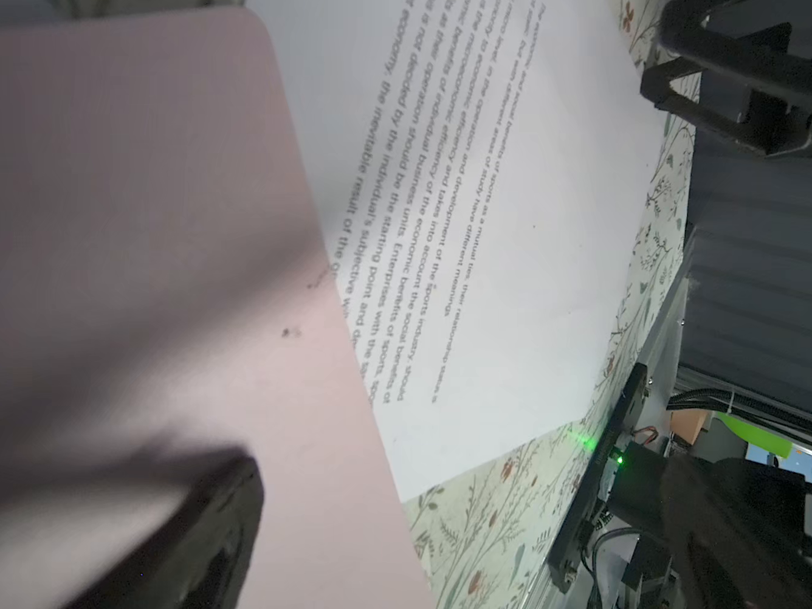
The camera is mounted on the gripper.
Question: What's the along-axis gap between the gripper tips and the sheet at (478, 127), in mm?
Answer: The along-axis distance from the fingertips to the sheet at (478, 127) works out to 78 millimetres.

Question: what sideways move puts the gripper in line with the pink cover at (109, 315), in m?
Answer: The off-center distance of the pink cover at (109, 315) from the gripper centerline is 0.059 metres to the left.

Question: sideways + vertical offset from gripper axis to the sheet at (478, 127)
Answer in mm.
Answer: The alignment correction needed for the sheet at (478, 127) in the tool frame is 8 millimetres to the right and 59 millimetres up.

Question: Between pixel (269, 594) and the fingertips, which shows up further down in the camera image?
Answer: In the camera image, pixel (269, 594) appears further down.

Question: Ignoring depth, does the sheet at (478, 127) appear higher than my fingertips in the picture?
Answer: Yes.

